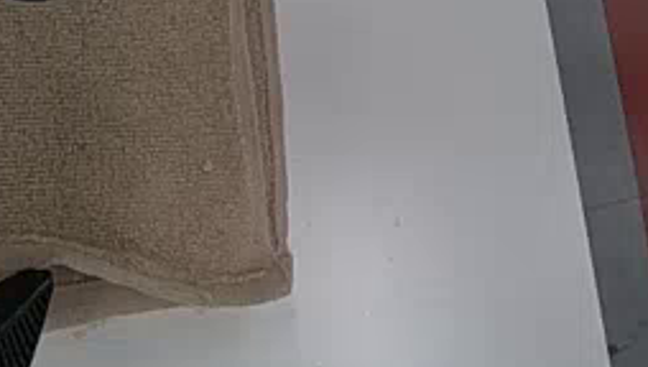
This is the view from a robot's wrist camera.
1. Tell me how far into the scene the surface at <616, 115> sits, measured from the camera.
73.4 inches
2. How far from the camera would you say the surface at <110, 317> is?
8.6 inches
3. is the surface at <177, 128> further away than 3.7 inches from cam
yep
4. What's the z-distance of the surface at <493, 159> from the camera?
13.6 inches
5. Can you see whether the surface at <77, 345> or the surface at <608, 82> is farther from the camera?
the surface at <608, 82>
6. What's the camera's distance to the surface at <162, 225>?
9.0 inches
